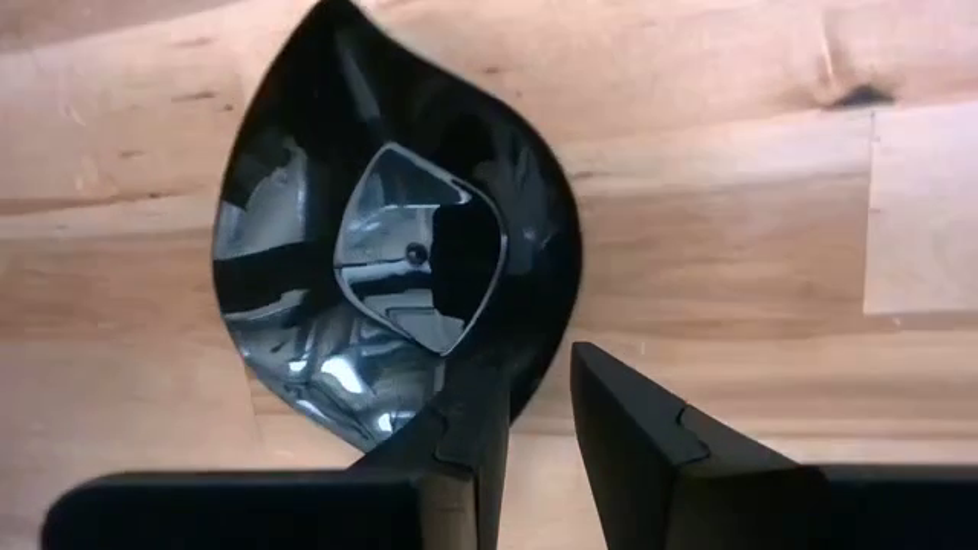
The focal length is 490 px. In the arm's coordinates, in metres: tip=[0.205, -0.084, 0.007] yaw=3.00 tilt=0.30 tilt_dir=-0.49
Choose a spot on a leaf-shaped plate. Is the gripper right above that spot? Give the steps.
Leaf-shaped plate: pixel (388, 243)
Spot straight below the gripper: (553, 333)
Offset right in the picture ≈ -0.042 m
Offset up in the picture ≈ 0.022 m
Picture right, in the arm's axes = (cos(yaw), sin(yaw)) = (cos(3.00), sin(3.00)) = (-0.990, 0.141)
Picture up, in the arm's axes = (-sin(yaw), cos(yaw)) = (-0.141, -0.990)
Move = offset right * picture right + offset up * picture up = -0.042 * (-0.990, 0.141) + 0.022 * (-0.141, -0.990) = (0.038, -0.028) m
Goal = tip + move = (0.205, -0.084) + (0.038, -0.028) = (0.243, -0.112) m
Distance to move = sqrt(0.038^2 + (-0.028)^2) = 0.047 m
Lined up (within 0.02 m)? 0.047 >= 0.02, so no
